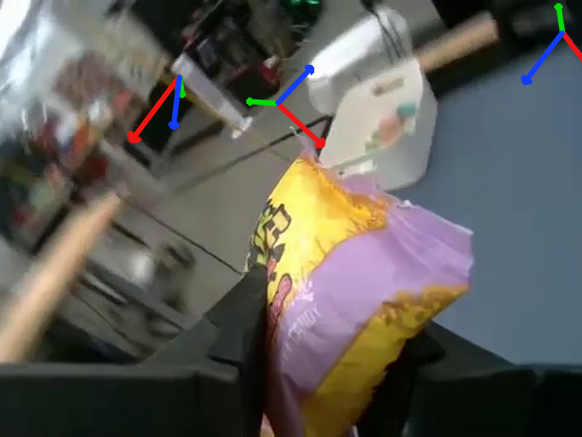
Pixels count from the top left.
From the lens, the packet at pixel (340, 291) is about 70 mm away.
